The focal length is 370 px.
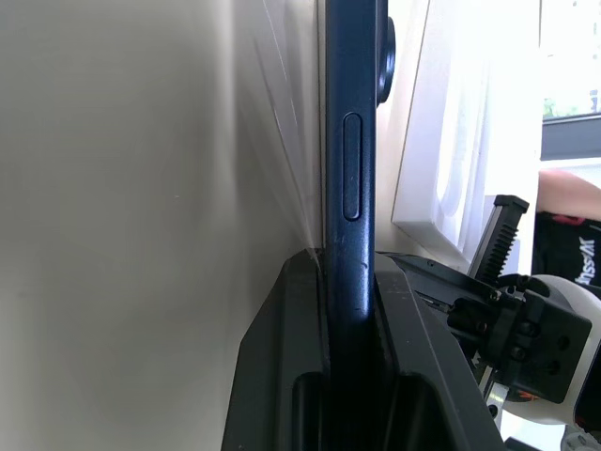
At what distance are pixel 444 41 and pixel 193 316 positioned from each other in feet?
0.64

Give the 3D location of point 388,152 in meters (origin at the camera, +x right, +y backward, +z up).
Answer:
(0.044, -0.186, 0.038)

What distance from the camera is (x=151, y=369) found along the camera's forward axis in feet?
0.30

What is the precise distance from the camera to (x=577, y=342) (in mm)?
134

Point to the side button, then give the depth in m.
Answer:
[351, 166], 0.067 m

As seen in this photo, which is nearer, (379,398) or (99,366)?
(379,398)

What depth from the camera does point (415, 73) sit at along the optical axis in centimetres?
20.3

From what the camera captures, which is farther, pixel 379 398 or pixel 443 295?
pixel 443 295

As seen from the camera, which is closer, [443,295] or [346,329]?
[346,329]

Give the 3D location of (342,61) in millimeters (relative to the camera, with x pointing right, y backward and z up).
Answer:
(8, -67, 30)

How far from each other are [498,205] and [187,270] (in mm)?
150

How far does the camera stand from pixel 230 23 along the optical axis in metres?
0.10

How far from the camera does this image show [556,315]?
13.6cm

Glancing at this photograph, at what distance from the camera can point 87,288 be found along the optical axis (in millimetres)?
80

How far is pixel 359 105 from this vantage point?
6.7cm

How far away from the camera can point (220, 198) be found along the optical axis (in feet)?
0.34

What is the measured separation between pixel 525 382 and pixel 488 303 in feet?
0.10

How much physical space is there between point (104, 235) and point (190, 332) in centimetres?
3.3
